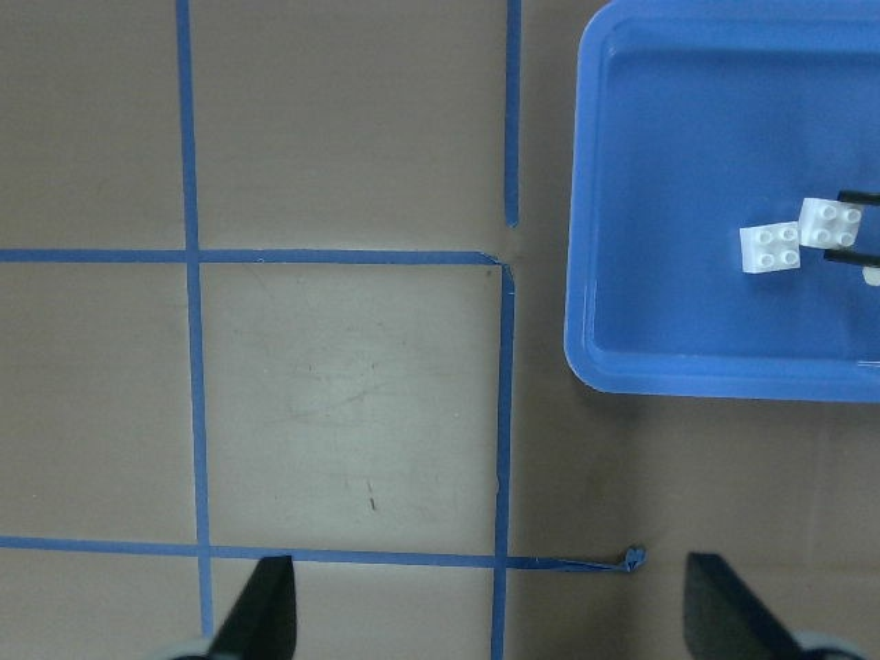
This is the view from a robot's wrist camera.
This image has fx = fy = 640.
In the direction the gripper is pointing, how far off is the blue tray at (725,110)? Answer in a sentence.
In the gripper's forward direction, the gap from the tips to the blue tray at (725,110) measures 31.0 centimeters.

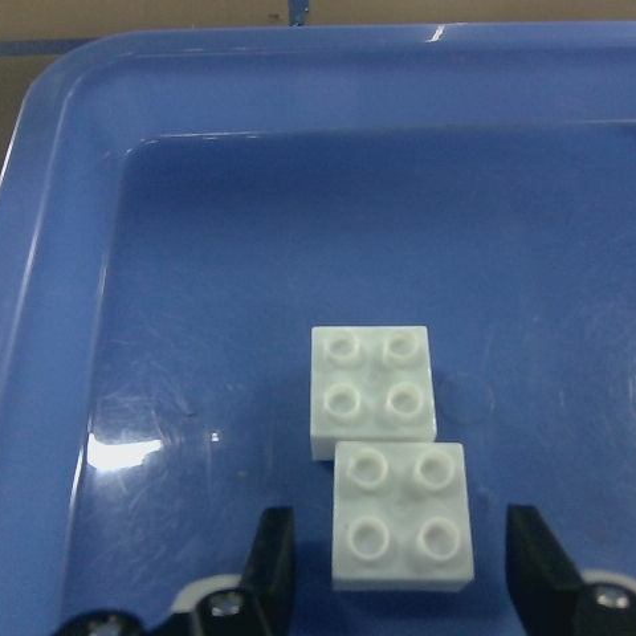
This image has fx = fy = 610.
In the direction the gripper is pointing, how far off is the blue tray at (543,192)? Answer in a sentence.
In the gripper's forward direction, the gap from the tips to the blue tray at (543,192) measures 7.3 centimeters.

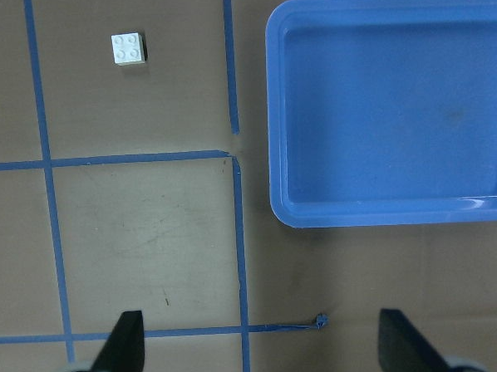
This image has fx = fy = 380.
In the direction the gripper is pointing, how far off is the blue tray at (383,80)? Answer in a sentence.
In the gripper's forward direction, the gap from the tips to the blue tray at (383,80) measures 32.5 centimeters.

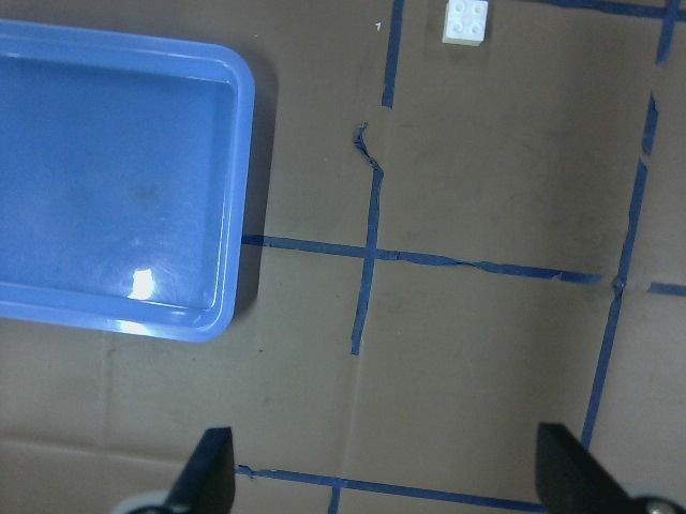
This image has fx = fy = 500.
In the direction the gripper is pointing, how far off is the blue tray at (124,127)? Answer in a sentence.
In the gripper's forward direction, the gap from the tips to the blue tray at (124,127) measures 31.2 centimeters.

